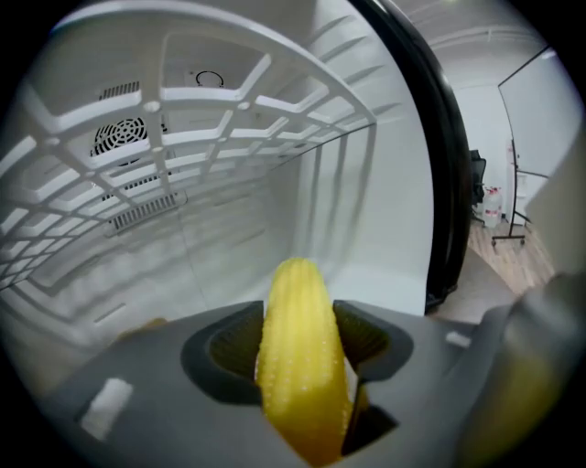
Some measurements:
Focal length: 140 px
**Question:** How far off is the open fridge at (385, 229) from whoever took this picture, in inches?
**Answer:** 5.1 inches

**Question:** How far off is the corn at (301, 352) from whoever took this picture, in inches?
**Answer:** 2.4 inches

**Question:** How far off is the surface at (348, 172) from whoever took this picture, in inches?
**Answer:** 5.1 inches

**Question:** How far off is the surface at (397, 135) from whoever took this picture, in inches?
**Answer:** 3.4 inches

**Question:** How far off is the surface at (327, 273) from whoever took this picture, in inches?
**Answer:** 7.5 inches

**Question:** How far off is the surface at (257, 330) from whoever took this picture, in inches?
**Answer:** 3.1 inches

